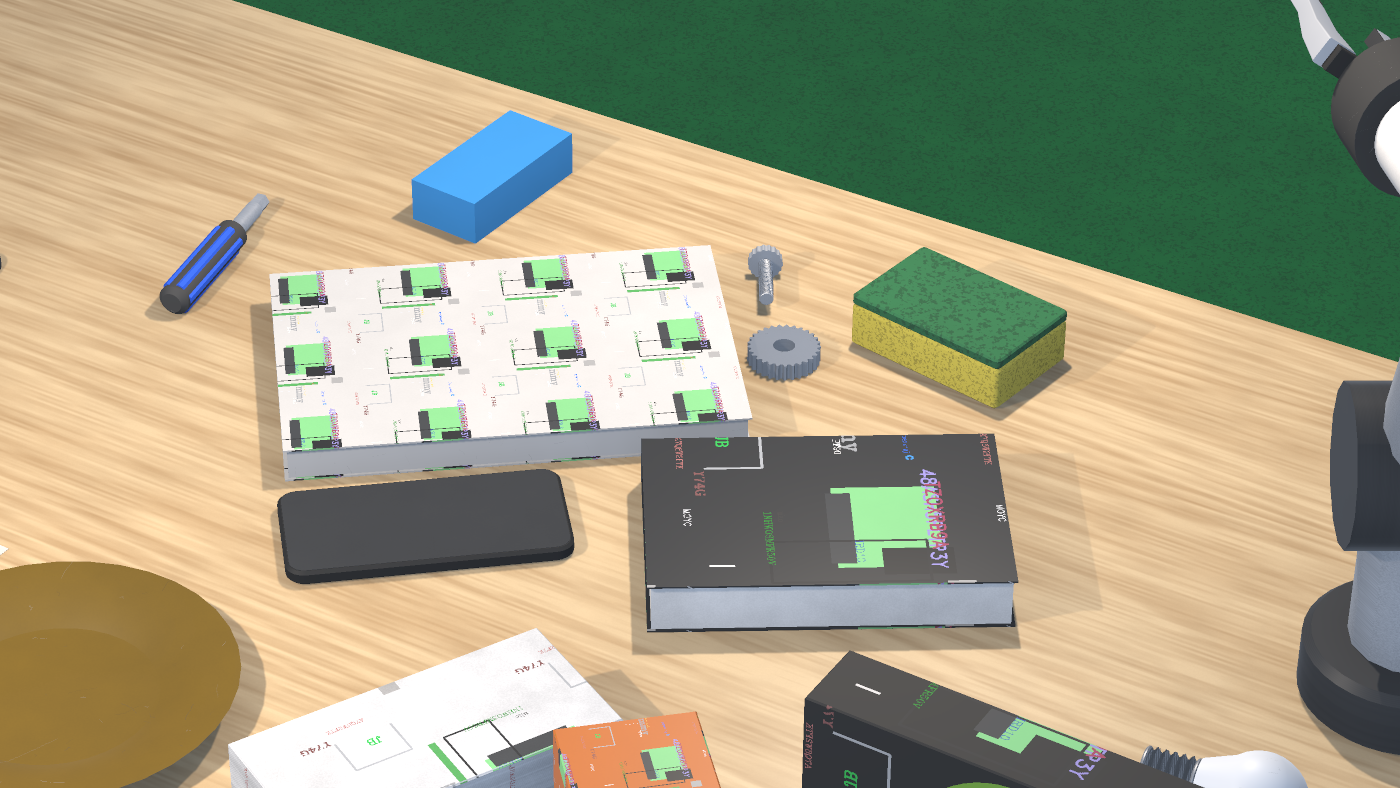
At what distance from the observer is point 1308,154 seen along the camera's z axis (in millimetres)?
3920

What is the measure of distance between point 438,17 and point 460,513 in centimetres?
219.2

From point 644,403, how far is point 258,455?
0.660ft

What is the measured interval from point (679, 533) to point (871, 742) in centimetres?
23.8

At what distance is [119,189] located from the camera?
7.379 feet

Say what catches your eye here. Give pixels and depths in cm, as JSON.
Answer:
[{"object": "block", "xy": [492, 176], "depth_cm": 221.4}, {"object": "book", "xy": [502, 361], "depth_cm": 207.8}]

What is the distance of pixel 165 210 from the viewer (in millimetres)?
2231

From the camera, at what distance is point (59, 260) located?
7.181ft

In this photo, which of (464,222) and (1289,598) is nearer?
(1289,598)

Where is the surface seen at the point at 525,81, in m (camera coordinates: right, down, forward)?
(-0.178, -0.318, 4.023)

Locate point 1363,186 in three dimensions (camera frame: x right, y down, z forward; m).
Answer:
(0.650, -0.203, 3.872)

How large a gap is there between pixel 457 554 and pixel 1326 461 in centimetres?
45.4

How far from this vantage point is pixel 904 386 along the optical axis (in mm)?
2096

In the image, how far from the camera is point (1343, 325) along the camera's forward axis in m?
3.67

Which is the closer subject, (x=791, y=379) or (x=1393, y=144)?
(x=1393, y=144)

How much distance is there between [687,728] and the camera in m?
1.76

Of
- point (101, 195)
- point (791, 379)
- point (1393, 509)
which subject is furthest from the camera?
point (101, 195)

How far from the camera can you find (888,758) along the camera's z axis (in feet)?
5.70
